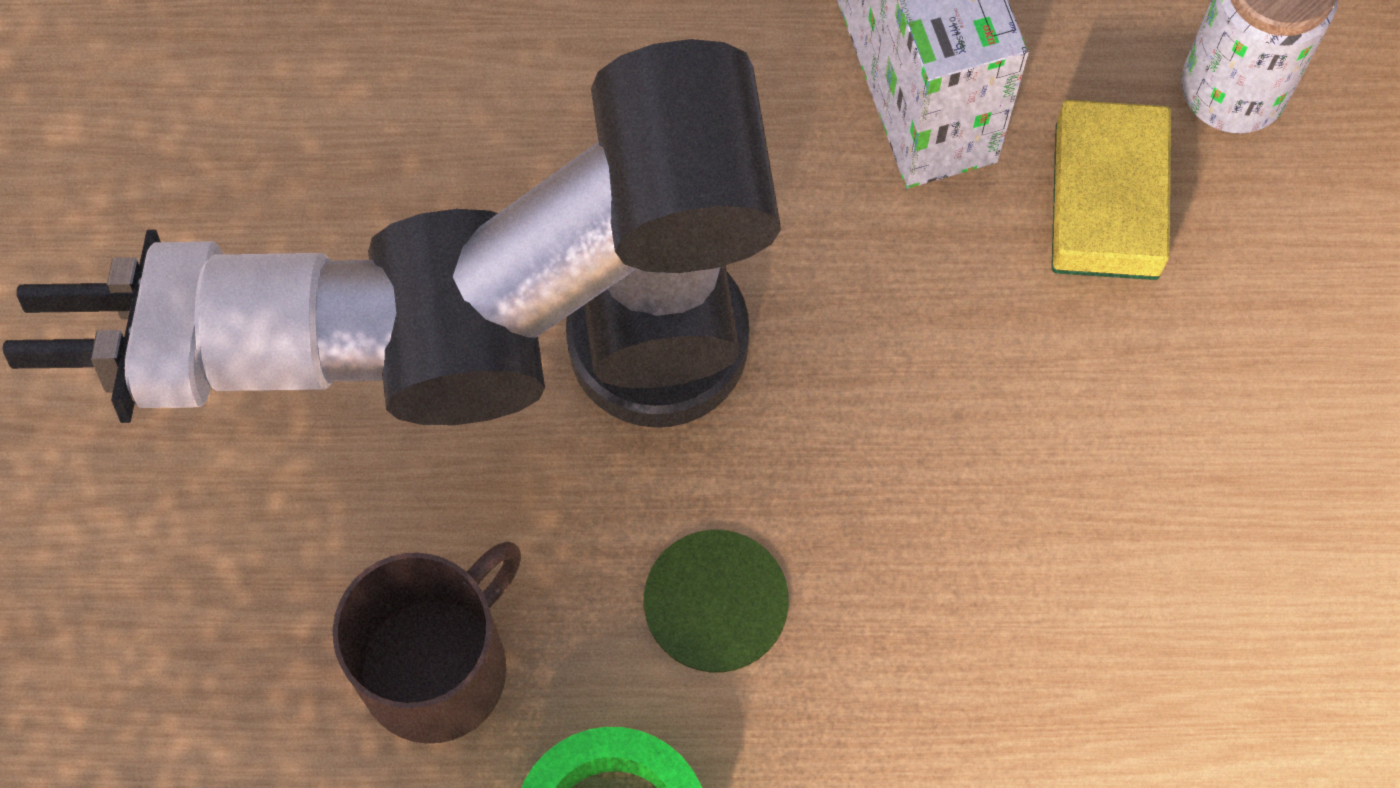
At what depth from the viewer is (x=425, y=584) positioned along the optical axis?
1423mm

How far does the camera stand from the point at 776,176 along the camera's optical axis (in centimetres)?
155.7

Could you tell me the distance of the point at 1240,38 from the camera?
1.452 m

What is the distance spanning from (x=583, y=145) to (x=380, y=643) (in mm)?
349

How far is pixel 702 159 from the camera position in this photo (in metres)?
1.212

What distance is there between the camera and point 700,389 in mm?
1474

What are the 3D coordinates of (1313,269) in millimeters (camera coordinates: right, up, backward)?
(389, 79, -1536)

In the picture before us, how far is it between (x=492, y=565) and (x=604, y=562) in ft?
0.370

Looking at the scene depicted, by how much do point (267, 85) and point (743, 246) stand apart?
1.499ft

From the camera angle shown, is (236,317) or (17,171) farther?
(17,171)

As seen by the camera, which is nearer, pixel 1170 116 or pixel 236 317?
pixel 236 317

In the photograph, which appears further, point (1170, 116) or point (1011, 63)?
point (1170, 116)

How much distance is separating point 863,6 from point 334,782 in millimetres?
577

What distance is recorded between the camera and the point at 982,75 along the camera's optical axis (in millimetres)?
1421

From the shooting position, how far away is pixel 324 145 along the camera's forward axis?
156.4 cm

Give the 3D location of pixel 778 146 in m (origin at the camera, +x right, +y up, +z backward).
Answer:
(0.051, 0.160, -1.563)

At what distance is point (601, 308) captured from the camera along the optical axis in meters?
1.398
